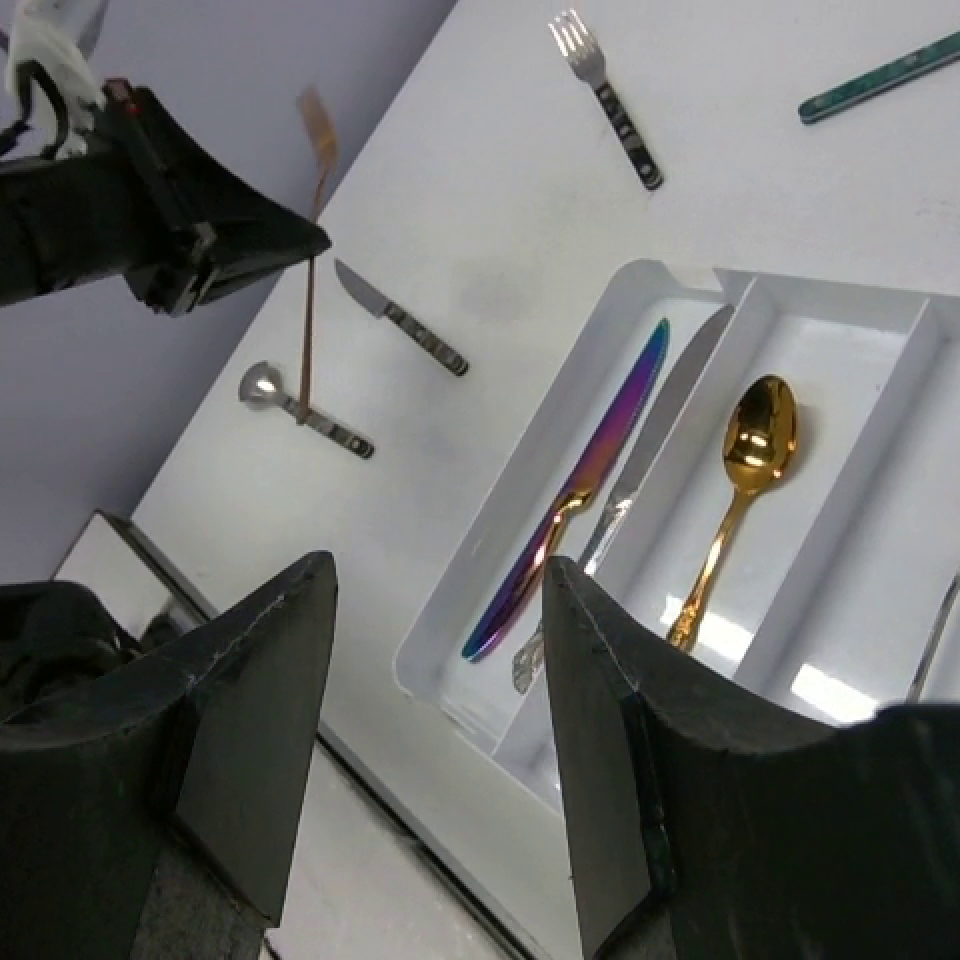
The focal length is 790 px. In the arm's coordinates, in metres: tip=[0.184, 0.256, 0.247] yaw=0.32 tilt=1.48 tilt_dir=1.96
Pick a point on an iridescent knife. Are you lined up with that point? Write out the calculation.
Iridescent knife: pixel (611, 439)
Where the gripper would land if lowered straight down: (815, 785)
Offset right in the image ~ -0.063 m
Offset up in the image ~ 0.185 m
Image right, in the arm's axes = (cos(yaw), sin(yaw)) = (cos(0.32), sin(0.32)) = (0.949, 0.315)
Image up, in the arm's axes = (-sin(yaw), cos(yaw)) = (-0.315, 0.949)
Move = offset right * image right + offset up * image up = -0.063 * (0.949, 0.315) + 0.185 * (-0.315, 0.949) = (-0.118, 0.156) m
New position = tip + move = (0.184, 0.256) + (-0.118, 0.156) = (0.066, 0.412) m
Length of the move = sqrt((-0.118)**2 + 0.156**2) = 0.196 m
Lined up (within 0.02 m)? 0.196 >= 0.02, so no
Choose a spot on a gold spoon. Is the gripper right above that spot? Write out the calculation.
Gold spoon: pixel (757, 441)
Where the gripper would land if lowered straight down: (815, 785)
Offset right in the image ~ 0.013 m, ignoring height (the point only appears left of the landing spot because of the viewpoint)
Offset up in the image ~ 0.144 m
Image right, in the arm's axes = (cos(yaw), sin(yaw)) = (cos(0.32), sin(0.32)) = (0.949, 0.315)
Image up, in the arm's axes = (-sin(yaw), cos(yaw)) = (-0.315, 0.949)
Move = offset right * image right + offset up * image up = 0.013 * (0.949, 0.315) + 0.144 * (-0.315, 0.949) = (-0.033, 0.141) m
New position = tip + move = (0.184, 0.256) + (-0.033, 0.141) = (0.151, 0.397) m
Length of the move = sqrt((-0.033)**2 + 0.141**2) = 0.145 m
Lined up (within 0.02 m)? 0.145 >= 0.02, so no
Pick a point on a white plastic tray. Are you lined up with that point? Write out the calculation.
White plastic tray: pixel (841, 565)
Where the gripper would land if lowered straight down: (815, 785)
Offset right in the image ~ 0.031 m
Offset up in the image ~ 0.084 m
Image right, in the arm's axes = (cos(yaw), sin(yaw)) = (cos(0.32), sin(0.32)) = (0.949, 0.315)
Image up, in the arm's axes = (-sin(yaw), cos(yaw)) = (-0.315, 0.949)
Move = offset right * image right + offset up * image up = 0.031 * (0.949, 0.315) + 0.084 * (-0.315, 0.949) = (0.003, 0.089) m
New position = tip + move = (0.184, 0.256) + (0.003, 0.089) = (0.187, 0.345) m
Length of the move = sqrt(0.003**2 + 0.089**2) = 0.089 m
Lined up (within 0.02 m)? 0.089 >= 0.02, so no
